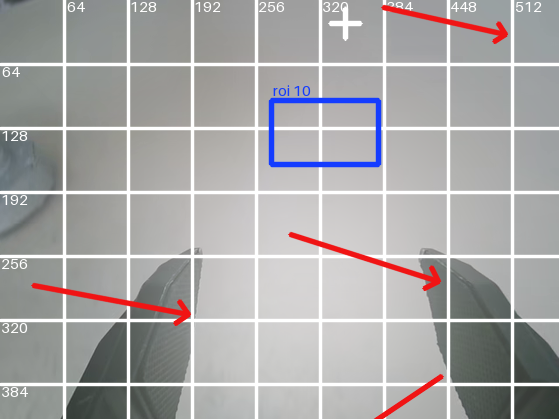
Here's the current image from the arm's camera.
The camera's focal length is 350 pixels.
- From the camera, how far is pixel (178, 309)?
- I'd estimate 8.3 cm.
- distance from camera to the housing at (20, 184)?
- The camera is 26.9 cm from the housing at (20, 184).
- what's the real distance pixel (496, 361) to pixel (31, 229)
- About 28.3 cm.
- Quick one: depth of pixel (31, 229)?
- Maybe 24.6 cm.
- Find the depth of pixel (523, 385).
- About 6.0 cm.
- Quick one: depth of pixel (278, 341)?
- The camera is 17.4 cm from pixel (278, 341).
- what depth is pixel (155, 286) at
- Pixel (155, 286) sits about 8.0 cm away.
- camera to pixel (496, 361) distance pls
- The camera is 6.7 cm from pixel (496, 361).
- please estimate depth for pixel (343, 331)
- Roughly 16.8 cm.
